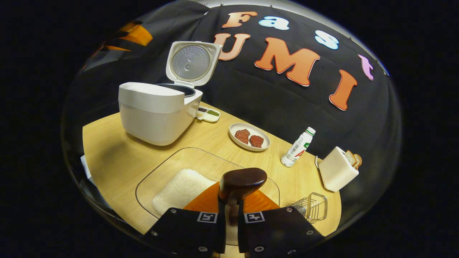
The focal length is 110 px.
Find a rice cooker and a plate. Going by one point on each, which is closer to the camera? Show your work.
Rice cooker: pixel (150, 101), depth ≈ 18.4 cm
Plate: pixel (238, 126), depth ≈ 58.0 cm
Compare the depths: 18.4 < 58.0
Closer to the camera: rice cooker
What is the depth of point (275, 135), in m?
0.726
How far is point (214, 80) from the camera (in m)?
0.726
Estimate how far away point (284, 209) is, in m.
0.065
